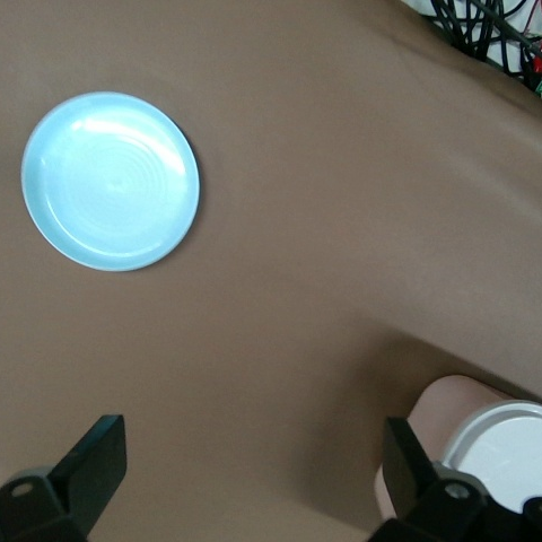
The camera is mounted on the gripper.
Verify: width of the light blue plate > 20 inches? True or false? false
In this picture, how far from the camera is the light blue plate in inches? Don't use digits. nineteen inches
